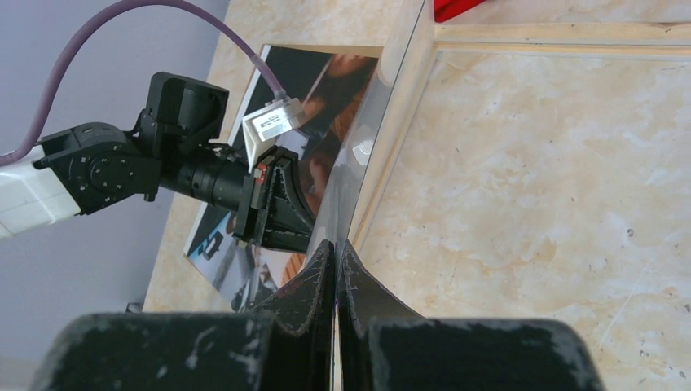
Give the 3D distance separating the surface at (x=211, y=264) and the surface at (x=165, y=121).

0.297 m.

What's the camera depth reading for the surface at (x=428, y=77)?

0.395 m.

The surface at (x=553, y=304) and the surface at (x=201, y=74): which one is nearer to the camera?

The surface at (x=553, y=304).

